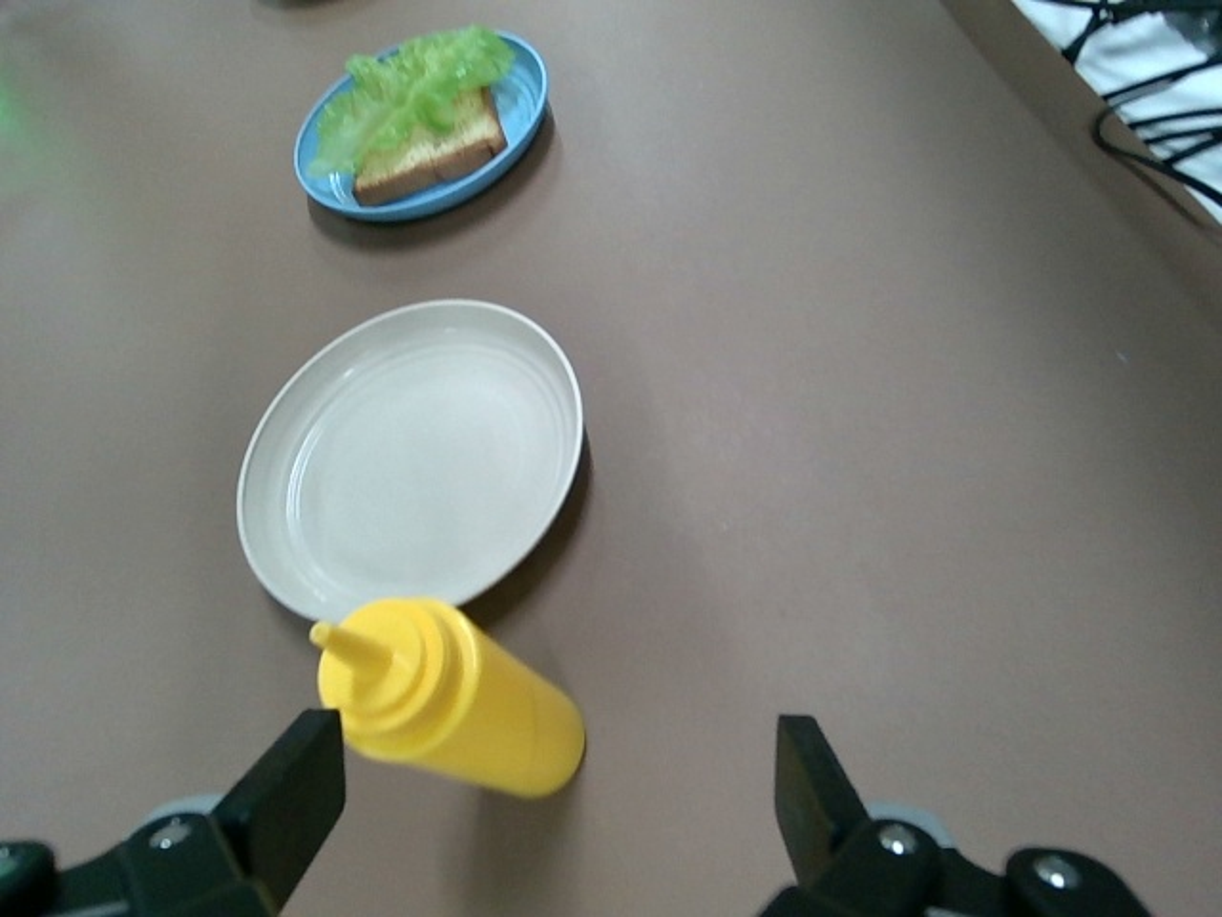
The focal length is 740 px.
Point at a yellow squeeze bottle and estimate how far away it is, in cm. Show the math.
Location: (422, 688)
Edges: (427, 768), (465, 618)
Span in the image = sqrt((465 - 427)^2 + (768 - 618)^2) = 155 px
True span: about 4.4 cm
Depth = focal length * true span / span in the image = 740 * 4.4 / 155 = 21.0 cm
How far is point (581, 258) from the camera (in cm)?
46.9
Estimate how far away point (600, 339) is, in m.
0.435
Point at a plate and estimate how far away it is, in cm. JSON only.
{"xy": [409, 467], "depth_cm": 41.4}
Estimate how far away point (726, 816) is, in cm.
30.0
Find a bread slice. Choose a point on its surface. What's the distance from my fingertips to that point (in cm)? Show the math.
Where the fingertips would meet: pixel (567, 731), depth: about 16.4 cm
Bread slice: pixel (430, 157), depth: about 51.6 cm
Ahead = object depth - fingertip depth = 51.6 - 16.4 = 35.2 cm
Right of the fingertips: about -11.9 cm
Down from the fingertips: about -27.3 cm
Total distance = sqrt(ahead^2 + right^2 + down^2) = sqrt(35.2^2 + (-11.9)^2 + (-27.3)^2) = 46.1 cm
